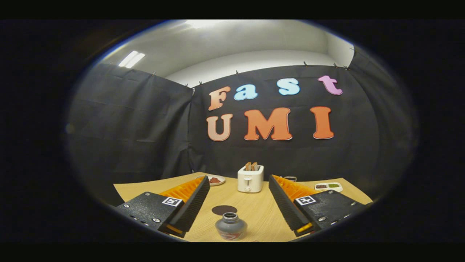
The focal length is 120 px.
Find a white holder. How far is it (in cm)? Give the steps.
Pixel: (249, 177)
Endpoints: (237, 178), (263, 178)
Size in the image = 263 - 237 = 26 px
Physical size ≈ 13.3 cm
Distance = focal length * physical size / size in the image = 120 * 13.3 / 26 = 61.4 cm
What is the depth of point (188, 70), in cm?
159.2
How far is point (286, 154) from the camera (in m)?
0.832
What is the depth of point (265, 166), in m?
0.894
